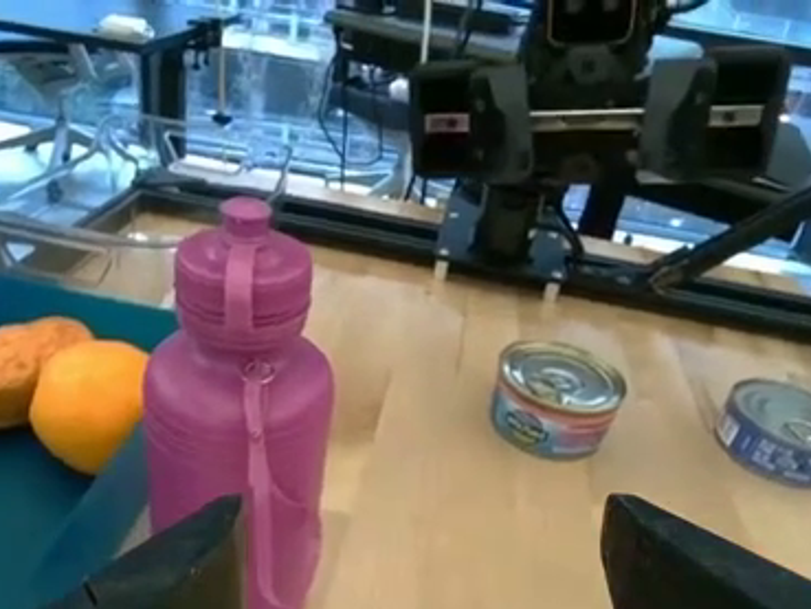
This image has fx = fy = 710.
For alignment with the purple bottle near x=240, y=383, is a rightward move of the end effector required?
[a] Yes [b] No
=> b
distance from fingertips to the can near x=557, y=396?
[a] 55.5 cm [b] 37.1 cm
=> b
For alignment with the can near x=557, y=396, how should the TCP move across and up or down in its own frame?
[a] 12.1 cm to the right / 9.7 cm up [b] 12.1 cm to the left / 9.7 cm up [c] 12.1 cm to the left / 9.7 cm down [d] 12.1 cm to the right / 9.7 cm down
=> d
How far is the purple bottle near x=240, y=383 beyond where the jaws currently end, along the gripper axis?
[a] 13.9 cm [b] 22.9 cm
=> a
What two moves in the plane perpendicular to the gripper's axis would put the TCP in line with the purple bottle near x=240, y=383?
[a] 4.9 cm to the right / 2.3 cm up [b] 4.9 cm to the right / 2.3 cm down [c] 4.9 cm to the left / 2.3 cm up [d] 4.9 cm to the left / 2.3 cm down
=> d
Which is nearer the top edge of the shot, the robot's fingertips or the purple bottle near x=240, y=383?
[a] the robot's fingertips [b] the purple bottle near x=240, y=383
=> b
